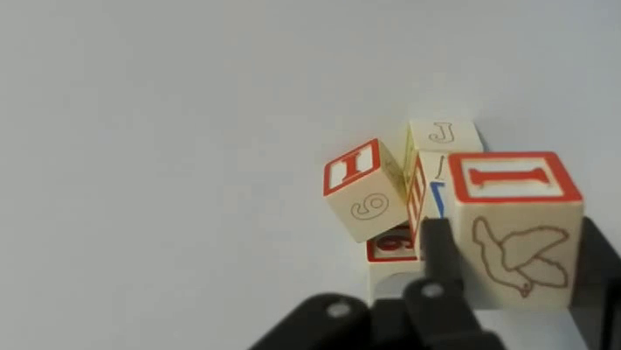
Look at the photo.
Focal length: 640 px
Say how far the wooden letter cube at x=521, y=234 is from pixel x=184, y=28. Use a full sentence.
The direct distance between the wooden letter cube at x=521, y=234 and pixel x=184, y=28 works out to 0.179 meters.
Find which of pixel x=68, y=324 and pixel x=587, y=195 lies farther from the camera. Use a full sentence.
Of pixel x=68, y=324 and pixel x=587, y=195, the one with the larger depth is pixel x=68, y=324.
Tell me how far into the scene pixel x=133, y=182 sits, measured from the camera. Use a full sentence.
Pixel x=133, y=182 lies at roughly 0.314 meters from the camera.
In this picture, how far from the camera is pixel x=184, y=28? Use a full sentence.
The depth at pixel x=184, y=28 is 0.274 meters.
Do you think the wooden letter cube at x=521, y=234 or pixel x=109, y=101 is closer to the camera? Use a full sentence.
Between the wooden letter cube at x=521, y=234 and pixel x=109, y=101, the lens is nearest to the wooden letter cube at x=521, y=234.
Estimate the camera's range to pixel x=483, y=255. Use a full sentence.
The estimated depth of pixel x=483, y=255 from the camera is 0.151 meters.
How much distance lies between pixel x=189, y=73 and pixel x=483, y=255, point to point? Use a full sentence.
distance from pixel x=189, y=73 to pixel x=483, y=255 is roughly 0.175 meters
how far away is pixel x=189, y=73 from the camera in this shot
Use a full sentence.
The range from the camera to pixel x=189, y=73 is 0.285 meters.
